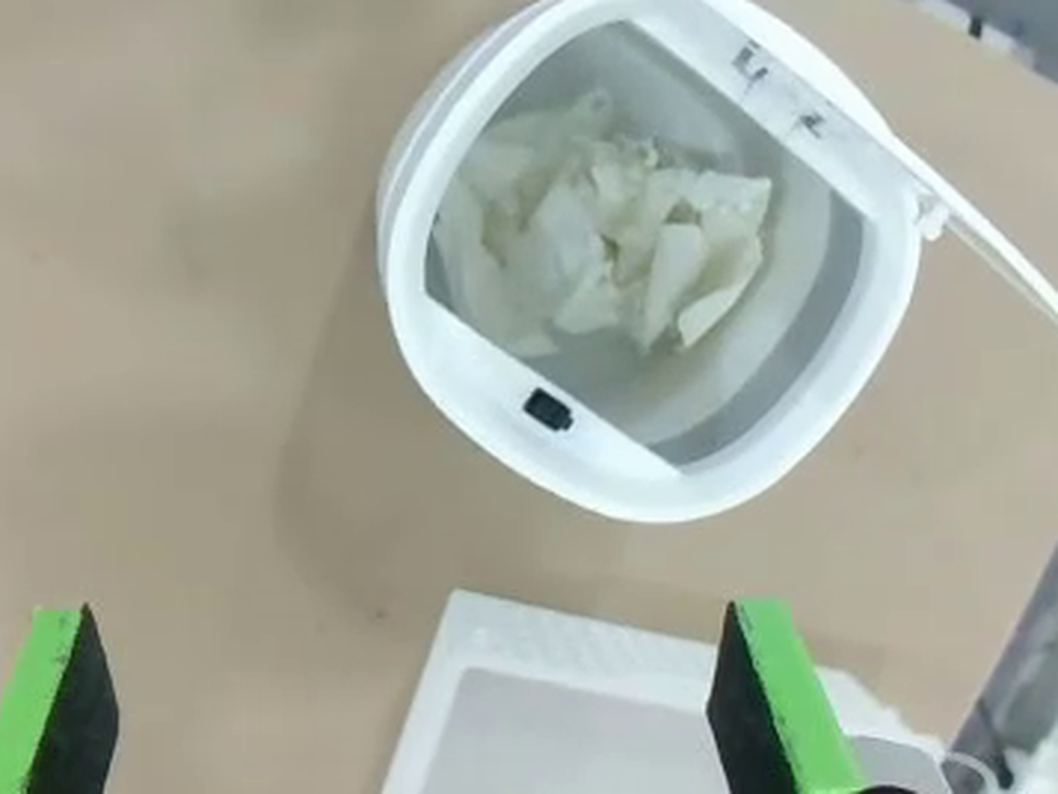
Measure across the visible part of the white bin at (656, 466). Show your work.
Actual size: about 13.4 cm
Edges: (501, 458), (869, 100)
Apparent size = sqrt((869 - 501)^2 + (458 - 100)^2) = 513 px
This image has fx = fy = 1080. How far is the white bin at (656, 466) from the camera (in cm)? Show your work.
Distance = focal length * actual size / apparent size = 1080 * 13.4 / 513 = 28.2 cm
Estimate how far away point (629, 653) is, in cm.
40.8
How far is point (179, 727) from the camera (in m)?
0.430
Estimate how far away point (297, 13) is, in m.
0.361
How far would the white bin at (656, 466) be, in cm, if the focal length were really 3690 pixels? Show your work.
Distance = focal length * actual size / apparent size = 3690 * 13.4 / 513 = 96.4 cm
